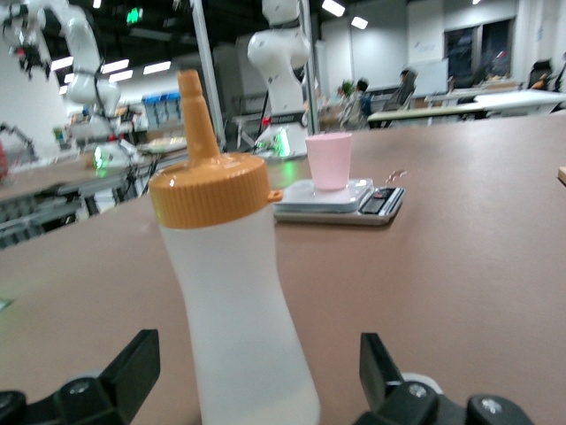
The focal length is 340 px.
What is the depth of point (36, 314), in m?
0.366
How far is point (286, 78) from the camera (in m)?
1.087
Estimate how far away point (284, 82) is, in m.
1.093
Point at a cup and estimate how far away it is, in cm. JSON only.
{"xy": [329, 150], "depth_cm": 52.1}
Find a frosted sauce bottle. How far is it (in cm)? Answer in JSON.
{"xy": [210, 199], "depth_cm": 12.9}
